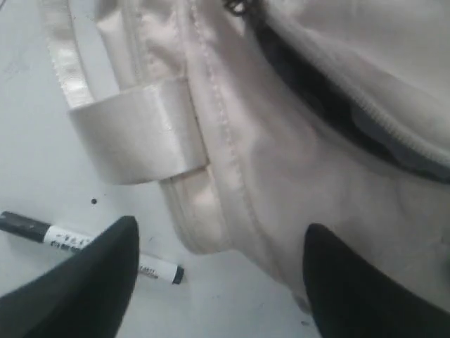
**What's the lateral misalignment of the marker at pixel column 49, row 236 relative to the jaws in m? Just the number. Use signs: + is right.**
-0.120

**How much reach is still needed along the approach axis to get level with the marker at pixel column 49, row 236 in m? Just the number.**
0.120

